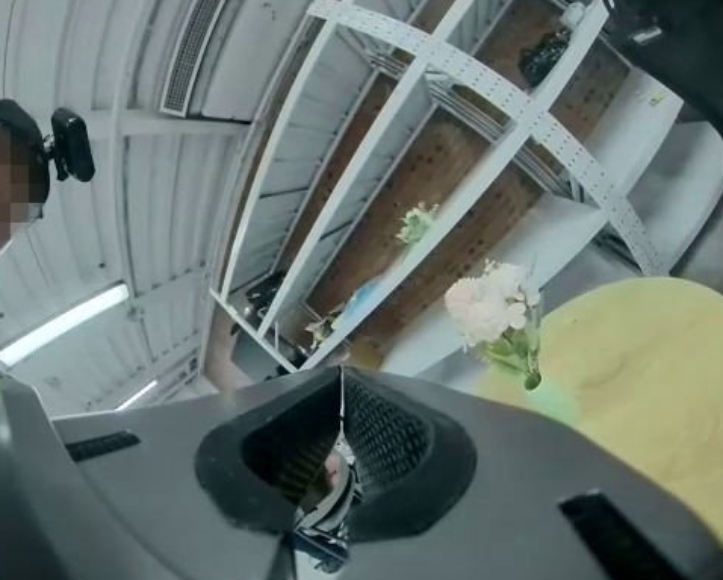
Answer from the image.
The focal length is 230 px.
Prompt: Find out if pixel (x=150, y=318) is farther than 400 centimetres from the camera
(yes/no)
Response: no

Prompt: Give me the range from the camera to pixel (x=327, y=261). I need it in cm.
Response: Its depth is about 185.7 centimetres.

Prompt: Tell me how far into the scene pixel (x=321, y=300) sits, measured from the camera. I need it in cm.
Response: Depth: 215.2 centimetres.

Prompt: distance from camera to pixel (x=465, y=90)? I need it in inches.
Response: About 37.5 inches from the camera.

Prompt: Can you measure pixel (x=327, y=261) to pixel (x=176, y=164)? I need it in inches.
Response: The distance is about 62.2 inches.

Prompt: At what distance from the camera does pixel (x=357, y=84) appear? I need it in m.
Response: The depth is 1.068 metres.

